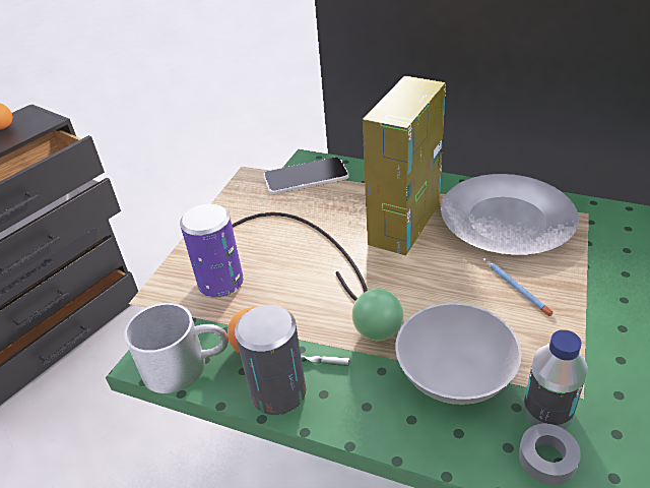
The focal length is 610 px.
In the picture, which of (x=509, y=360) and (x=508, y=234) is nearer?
(x=509, y=360)

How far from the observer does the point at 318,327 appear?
2.672 feet

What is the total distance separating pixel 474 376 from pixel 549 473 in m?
0.15

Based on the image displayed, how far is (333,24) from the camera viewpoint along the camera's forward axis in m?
1.16

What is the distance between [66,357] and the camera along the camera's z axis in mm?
1918

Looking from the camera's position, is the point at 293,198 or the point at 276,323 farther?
the point at 293,198

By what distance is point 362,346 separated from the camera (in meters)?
0.78

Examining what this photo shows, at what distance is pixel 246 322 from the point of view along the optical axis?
664 mm

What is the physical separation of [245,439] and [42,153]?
976mm

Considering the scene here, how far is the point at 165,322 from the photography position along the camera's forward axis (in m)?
0.78

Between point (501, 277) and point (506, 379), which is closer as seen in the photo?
point (506, 379)

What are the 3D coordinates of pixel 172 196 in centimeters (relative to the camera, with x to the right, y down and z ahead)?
(-63.1, -19.6, 255.7)

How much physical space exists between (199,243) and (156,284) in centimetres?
14.3

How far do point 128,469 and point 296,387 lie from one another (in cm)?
110.3

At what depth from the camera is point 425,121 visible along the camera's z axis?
83.0 centimetres

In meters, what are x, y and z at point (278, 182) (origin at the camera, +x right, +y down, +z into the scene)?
(-0.081, -0.108, 1.077)

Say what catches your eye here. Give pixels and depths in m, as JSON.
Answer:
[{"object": "ball", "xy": [377, 314], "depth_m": 0.745}, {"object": "bowl", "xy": [458, 353], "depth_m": 0.756}, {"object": "box", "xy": [403, 163], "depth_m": 0.810}, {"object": "can", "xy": [271, 359], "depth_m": 0.647}]

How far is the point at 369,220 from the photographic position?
2.968 feet
